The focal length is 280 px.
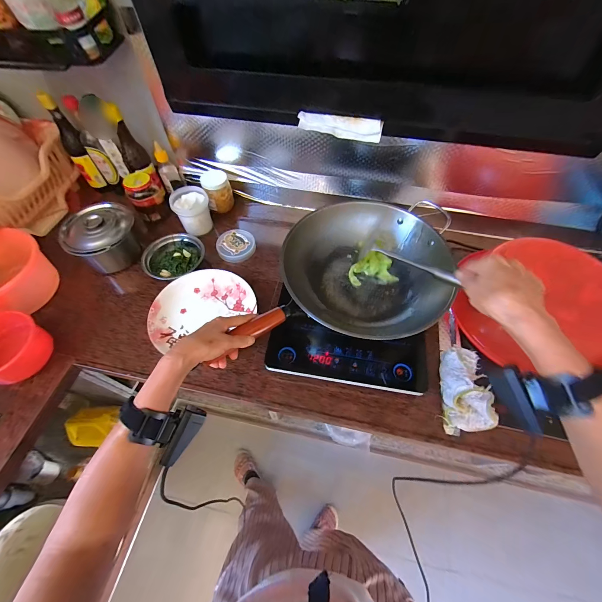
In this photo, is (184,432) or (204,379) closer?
(184,432)

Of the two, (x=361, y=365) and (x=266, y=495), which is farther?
(x=266, y=495)

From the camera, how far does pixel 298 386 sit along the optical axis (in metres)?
0.57

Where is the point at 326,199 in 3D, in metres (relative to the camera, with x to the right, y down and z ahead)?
(0.075, -0.296, 0.810)

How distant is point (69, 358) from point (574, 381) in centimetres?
82.9

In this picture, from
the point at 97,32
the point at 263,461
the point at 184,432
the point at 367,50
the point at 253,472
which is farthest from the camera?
the point at 263,461

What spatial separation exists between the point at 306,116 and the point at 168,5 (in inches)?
11.96

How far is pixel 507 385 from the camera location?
30.6cm

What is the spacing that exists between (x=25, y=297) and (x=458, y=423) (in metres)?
0.94

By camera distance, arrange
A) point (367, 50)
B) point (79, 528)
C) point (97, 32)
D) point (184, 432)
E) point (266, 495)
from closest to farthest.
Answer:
point (79, 528)
point (184, 432)
point (97, 32)
point (367, 50)
point (266, 495)

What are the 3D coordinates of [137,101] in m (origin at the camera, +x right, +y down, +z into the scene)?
(-0.418, -0.511, 0.713)

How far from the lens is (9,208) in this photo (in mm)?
718

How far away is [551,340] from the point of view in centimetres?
26.1

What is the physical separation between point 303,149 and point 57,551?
41.66 inches

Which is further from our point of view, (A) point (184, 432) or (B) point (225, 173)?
(B) point (225, 173)

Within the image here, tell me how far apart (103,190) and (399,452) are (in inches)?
57.71

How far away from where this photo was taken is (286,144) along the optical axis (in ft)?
3.12

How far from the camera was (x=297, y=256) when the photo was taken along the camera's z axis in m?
0.60

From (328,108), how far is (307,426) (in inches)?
46.80

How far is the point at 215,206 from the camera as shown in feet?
2.64

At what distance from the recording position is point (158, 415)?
327mm

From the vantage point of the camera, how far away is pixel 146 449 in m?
0.32

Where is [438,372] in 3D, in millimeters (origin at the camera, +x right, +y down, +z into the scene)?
(291, 151, 588)
